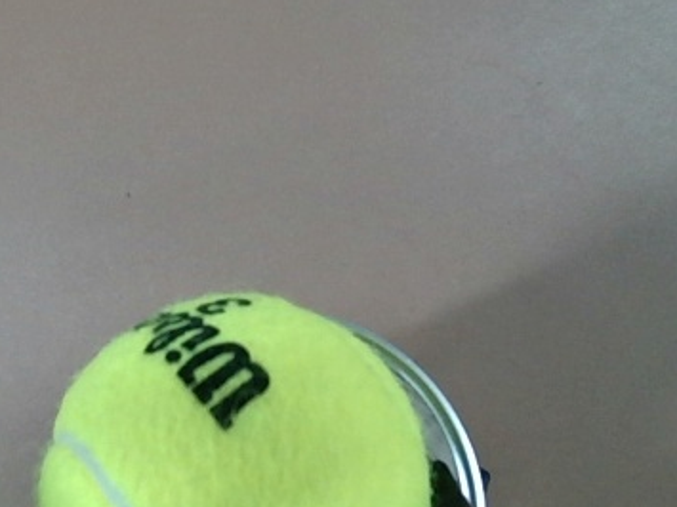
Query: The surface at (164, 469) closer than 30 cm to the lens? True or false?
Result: True.
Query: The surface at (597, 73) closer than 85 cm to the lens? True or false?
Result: True.
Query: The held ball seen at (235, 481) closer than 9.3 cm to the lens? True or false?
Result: False.
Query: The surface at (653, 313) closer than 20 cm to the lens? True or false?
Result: False.
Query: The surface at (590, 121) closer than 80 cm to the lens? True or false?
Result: True.
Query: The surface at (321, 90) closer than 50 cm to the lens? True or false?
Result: True.
